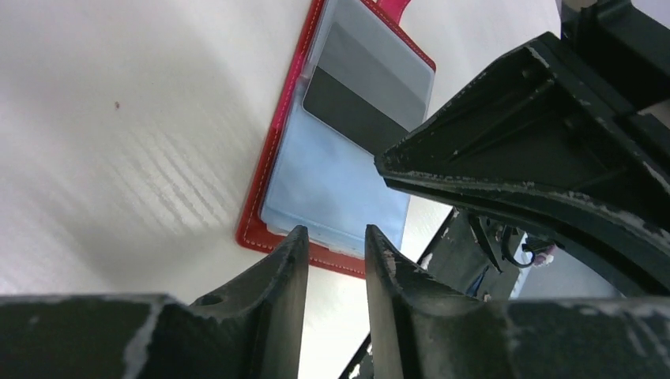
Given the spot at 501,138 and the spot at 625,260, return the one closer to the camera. the spot at 625,260
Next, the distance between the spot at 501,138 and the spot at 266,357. 0.118 meters
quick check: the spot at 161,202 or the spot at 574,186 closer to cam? the spot at 574,186
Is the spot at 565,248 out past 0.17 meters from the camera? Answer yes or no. no
